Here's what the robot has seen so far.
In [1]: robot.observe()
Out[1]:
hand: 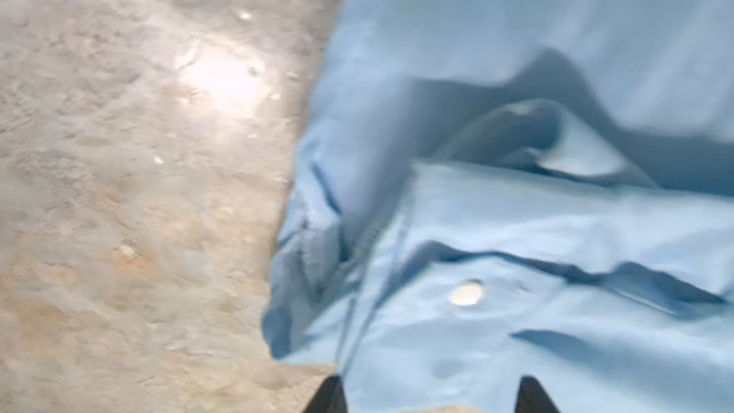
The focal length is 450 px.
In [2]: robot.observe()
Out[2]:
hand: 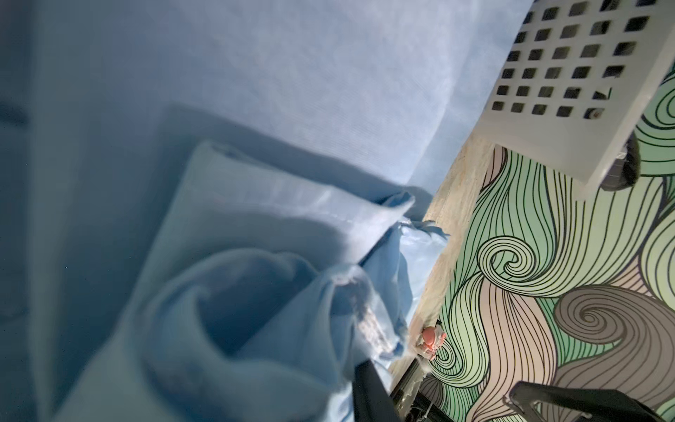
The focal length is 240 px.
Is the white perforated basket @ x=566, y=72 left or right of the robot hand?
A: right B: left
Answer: A
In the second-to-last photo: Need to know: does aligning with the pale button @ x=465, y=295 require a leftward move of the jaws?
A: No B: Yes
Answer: A
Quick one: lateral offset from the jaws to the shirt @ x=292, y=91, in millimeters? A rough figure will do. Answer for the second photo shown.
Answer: 9 mm to the left.
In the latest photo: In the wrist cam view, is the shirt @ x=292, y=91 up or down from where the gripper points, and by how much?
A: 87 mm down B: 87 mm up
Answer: B
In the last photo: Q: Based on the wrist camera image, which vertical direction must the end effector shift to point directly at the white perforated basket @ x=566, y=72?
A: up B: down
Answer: A
